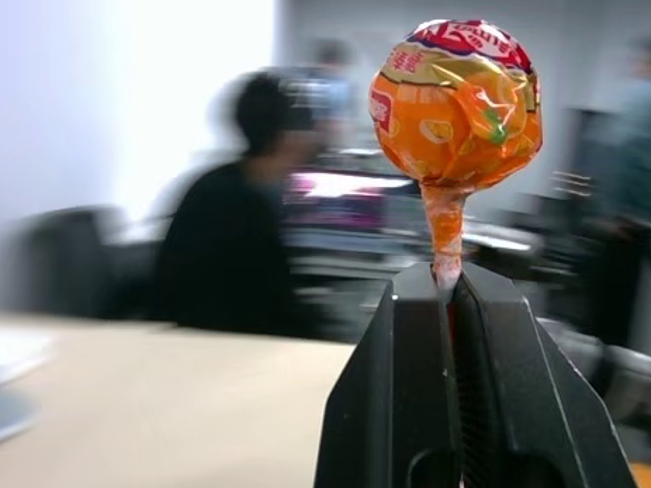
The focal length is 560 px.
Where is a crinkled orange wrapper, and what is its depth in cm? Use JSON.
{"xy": [454, 101], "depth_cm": 9.1}
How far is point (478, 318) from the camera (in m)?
0.075
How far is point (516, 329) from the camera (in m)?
0.072
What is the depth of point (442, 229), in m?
0.099
